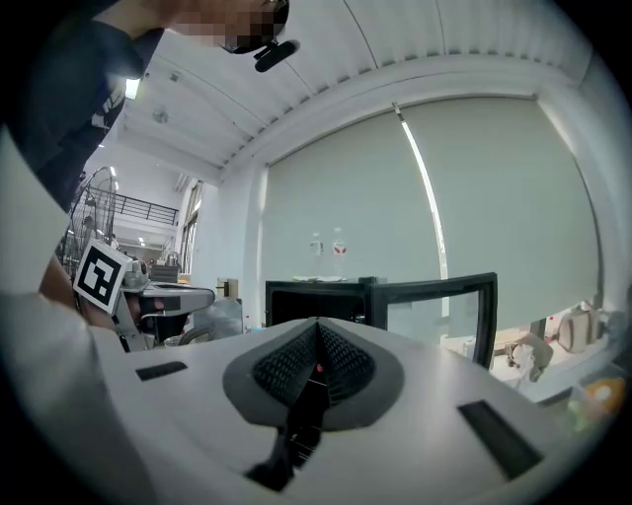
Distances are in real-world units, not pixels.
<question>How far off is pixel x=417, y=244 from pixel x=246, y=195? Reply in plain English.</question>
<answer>I'd say 6.6 ft.</answer>
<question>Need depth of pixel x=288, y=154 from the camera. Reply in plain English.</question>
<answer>5.8 ft, roughly.</answer>
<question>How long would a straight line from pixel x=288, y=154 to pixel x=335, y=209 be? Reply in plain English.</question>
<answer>My estimate is 3.9 ft.</answer>
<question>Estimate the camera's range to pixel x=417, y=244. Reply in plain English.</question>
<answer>3.0 ft, roughly.</answer>
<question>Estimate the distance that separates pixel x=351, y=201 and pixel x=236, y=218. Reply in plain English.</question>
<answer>About 5.0 ft apart.</answer>
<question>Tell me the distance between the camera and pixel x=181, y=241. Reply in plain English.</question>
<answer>Its depth is about 16.7 ft.</answer>
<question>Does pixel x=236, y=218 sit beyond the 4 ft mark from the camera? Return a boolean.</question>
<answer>True</answer>
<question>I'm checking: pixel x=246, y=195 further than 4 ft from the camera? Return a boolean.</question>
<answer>True</answer>
